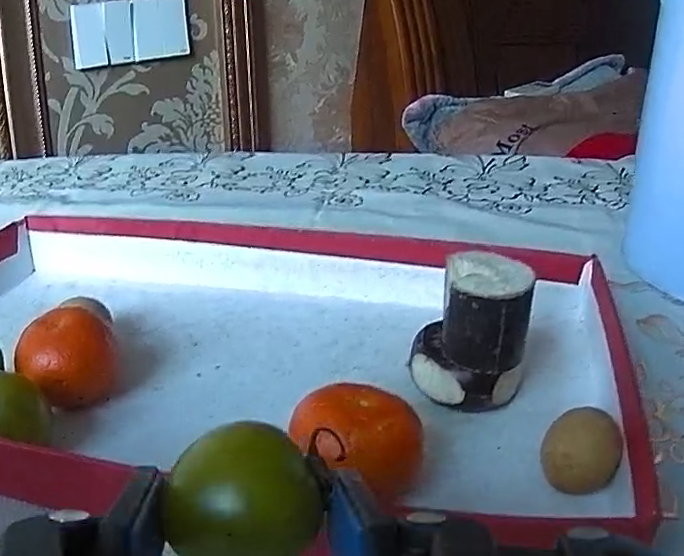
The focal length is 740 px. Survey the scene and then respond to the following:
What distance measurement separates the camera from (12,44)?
2.835 feet

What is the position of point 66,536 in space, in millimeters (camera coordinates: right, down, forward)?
(-36, 35, 90)

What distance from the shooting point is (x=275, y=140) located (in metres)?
1.247

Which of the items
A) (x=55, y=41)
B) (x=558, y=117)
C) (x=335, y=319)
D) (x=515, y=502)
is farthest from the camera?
(x=558, y=117)

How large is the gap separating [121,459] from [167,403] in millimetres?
38

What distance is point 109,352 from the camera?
0.938 ft

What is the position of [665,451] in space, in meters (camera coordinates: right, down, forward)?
(0.127, 0.065, 0.265)

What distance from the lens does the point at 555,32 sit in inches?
58.58

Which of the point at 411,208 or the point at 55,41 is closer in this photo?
the point at 411,208

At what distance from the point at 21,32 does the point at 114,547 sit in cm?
93.2

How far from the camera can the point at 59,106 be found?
0.939 m

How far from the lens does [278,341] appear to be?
1.110 ft

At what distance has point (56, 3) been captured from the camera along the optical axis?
35.12 inches

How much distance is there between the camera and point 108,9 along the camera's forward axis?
0.939 metres

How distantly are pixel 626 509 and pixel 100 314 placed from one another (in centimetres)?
23.3

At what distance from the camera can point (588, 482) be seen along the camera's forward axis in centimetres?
23.4

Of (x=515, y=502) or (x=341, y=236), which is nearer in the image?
(x=515, y=502)

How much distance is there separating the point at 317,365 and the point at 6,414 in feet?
0.437

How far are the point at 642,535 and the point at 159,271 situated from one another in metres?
0.288

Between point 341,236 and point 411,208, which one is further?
point 411,208

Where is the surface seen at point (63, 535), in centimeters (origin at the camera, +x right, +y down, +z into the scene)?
(-3.6, 3.4, 8.9)

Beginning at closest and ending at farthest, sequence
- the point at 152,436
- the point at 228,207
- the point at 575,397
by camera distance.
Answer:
the point at 152,436
the point at 575,397
the point at 228,207

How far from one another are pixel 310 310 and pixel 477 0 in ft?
3.676
